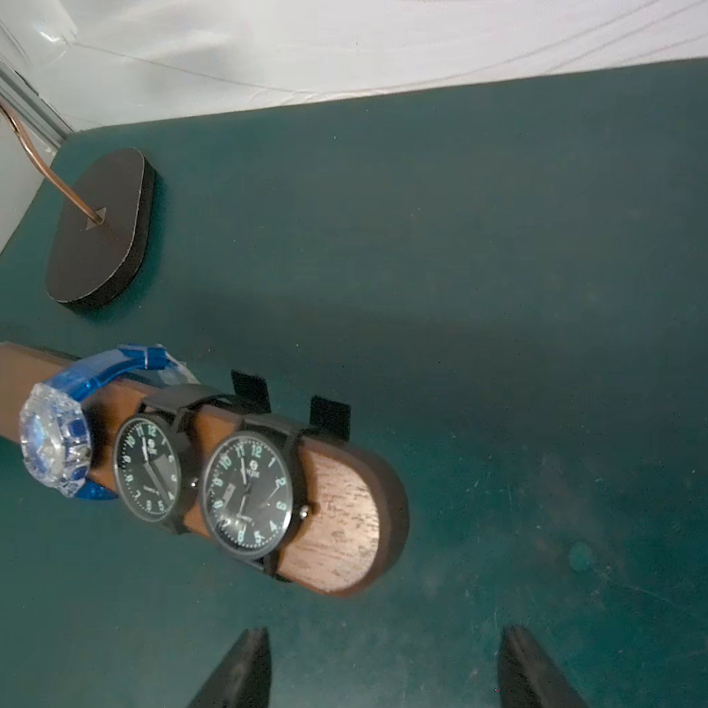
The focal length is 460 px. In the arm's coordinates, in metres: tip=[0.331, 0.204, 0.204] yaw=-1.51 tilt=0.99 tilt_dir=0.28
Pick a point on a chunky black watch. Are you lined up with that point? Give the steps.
Chunky black watch: pixel (156, 455)
Spot straight below the gripper: (487, 658)
Gap right in the picture ≈ -0.097 m
Gap up in the picture ≈ 0.063 m
Picture right, in the arm's axes = (cos(yaw), sin(yaw)) = (cos(-1.51), sin(-1.51)) = (0.061, -0.998)
Picture up, in the arm's axes = (-sin(yaw), cos(yaw)) = (0.998, 0.061)
Move = gap right × picture right + gap up × picture up = -0.097 × (0.061, -0.998) + 0.063 × (0.998, 0.061) = (0.057, 0.101) m
Goal = tip + move = (0.331, 0.204) + (0.057, 0.101) = (0.388, 0.305) m
Length of the move = √(0.057² + 0.101²) = 0.116 m
Lined up (within 0.02 m)? 0.116 ≥ 0.02, so no
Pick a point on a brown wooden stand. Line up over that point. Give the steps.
Brown wooden stand: pixel (350, 539)
Spot straight below the gripper: (487, 658)
Gap right in the picture ≈ -0.023 m
Gap up in the picture ≈ 0.031 m
Picture right, in the arm's axes = (cos(yaw), sin(yaw)) = (cos(-1.51), sin(-1.51)) = (0.061, -0.998)
Picture up, in the arm's axes = (-sin(yaw), cos(yaw)) = (0.998, 0.061)
Move = gap right × picture right + gap up × picture up = -0.023 × (0.061, -0.998) + 0.031 × (0.998, 0.061) = (0.030, 0.025) m
Goal = tip + move = (0.331, 0.204) + (0.030, 0.025) = (0.361, 0.229) m
Length of the move = √(0.030² + 0.025²) = 0.039 m
Lined up before moving (within 0.02 m)? 0.039 ≥ 0.02, so no
